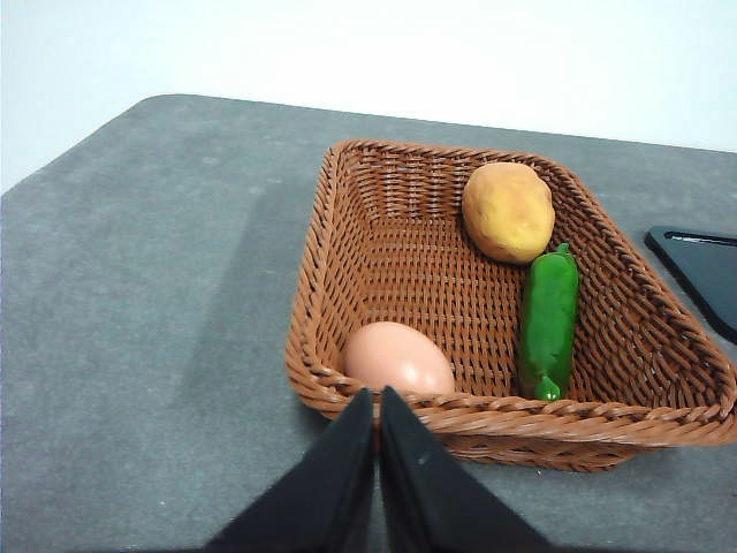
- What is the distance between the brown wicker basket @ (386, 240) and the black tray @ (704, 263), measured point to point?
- About 10.5 inches apart.
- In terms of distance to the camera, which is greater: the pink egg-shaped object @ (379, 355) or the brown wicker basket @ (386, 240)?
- Probably the brown wicker basket.
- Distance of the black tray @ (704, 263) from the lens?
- I'd say 17.1 inches.
